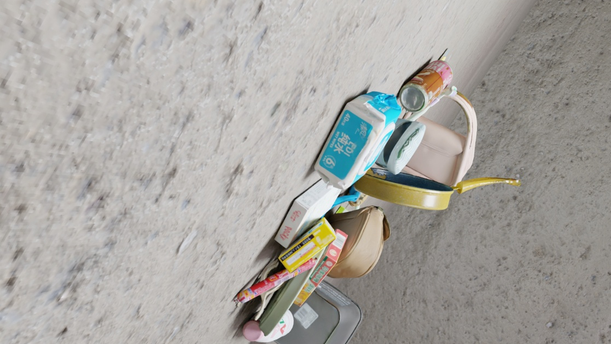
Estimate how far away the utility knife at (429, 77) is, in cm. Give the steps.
Edges: (402, 107), (450, 67)
True size parallel to the image plane ≈ 13.4 cm
Apparent size = √((450 - 402)² + (107 - 67)²) = 62 px
Focal length ≈ 500 px
Depth = focal length · true size / apparent size = 500 · 13.4 / 62 = 108.1 cm
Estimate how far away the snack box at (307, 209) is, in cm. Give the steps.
Edges: (275, 240), (335, 187)
True size parallel to the image plane ≈ 12.7 cm
Apparent size = √((335 - 275)² + (240 - 187)²) = 80 px
Depth = focal length · true size / apparent size = 500 · 12.7 / 80 = 79.4 cm
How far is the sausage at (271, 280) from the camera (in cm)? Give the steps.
Edges: (234, 301), (316, 259)
True size parallel to the image plane ≈ 14.8 cm
Apparent size = √((316 - 234)² + (301 - 259)²) = 92 px
Depth = focal length · true size / apparent size = 500 · 14.8 / 92 = 80.4 cm
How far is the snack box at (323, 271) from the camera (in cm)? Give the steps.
Edges: (344, 232), (299, 306)
True size parallel to the image plane ≈ 16.3 cm
Apparent size = √((344 - 299)² + (306 - 232)²) = 87 px
Depth = focal length · true size / apparent size = 500 · 16.3 / 87 = 93.7 cm
